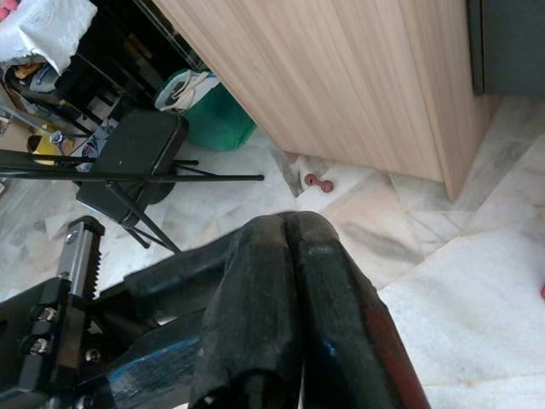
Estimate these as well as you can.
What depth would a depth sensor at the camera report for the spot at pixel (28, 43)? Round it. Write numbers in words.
one hundred seventeen centimetres
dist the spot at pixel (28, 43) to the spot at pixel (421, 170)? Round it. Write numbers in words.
one hundred thirty-two centimetres
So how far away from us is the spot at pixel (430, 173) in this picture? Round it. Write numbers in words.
eighty-two centimetres
